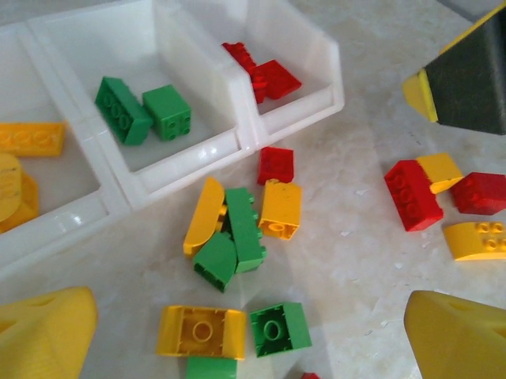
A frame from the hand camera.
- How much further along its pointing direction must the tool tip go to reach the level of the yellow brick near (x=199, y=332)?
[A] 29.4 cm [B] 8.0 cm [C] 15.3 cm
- [B] 8.0 cm
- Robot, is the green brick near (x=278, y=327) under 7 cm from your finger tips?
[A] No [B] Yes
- [A] No
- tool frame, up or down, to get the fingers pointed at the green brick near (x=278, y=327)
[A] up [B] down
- [B] down
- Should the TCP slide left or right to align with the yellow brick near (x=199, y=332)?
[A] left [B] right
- [A] left
